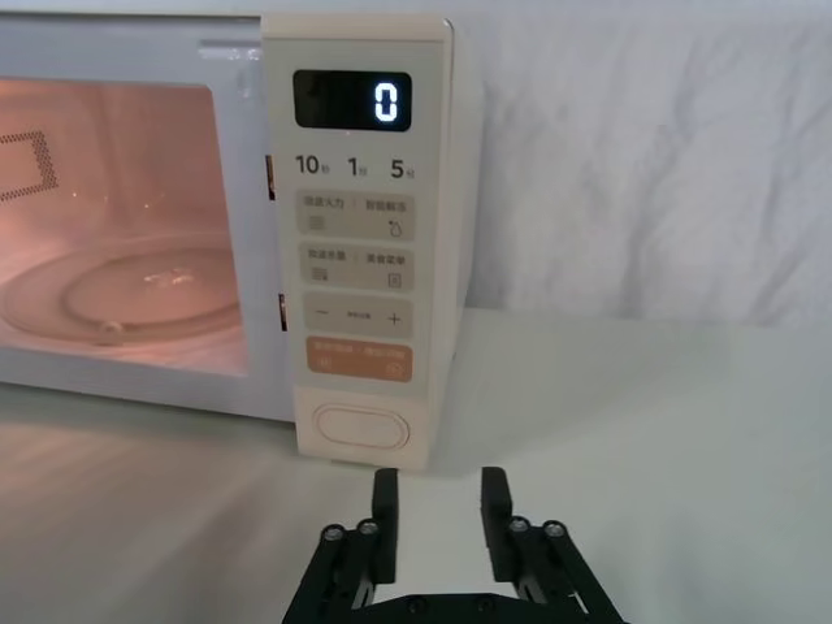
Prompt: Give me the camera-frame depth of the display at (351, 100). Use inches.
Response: 8.7 inches

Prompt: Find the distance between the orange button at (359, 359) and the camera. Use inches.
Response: 10.9 inches

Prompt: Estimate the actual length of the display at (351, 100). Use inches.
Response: 2.0 inches

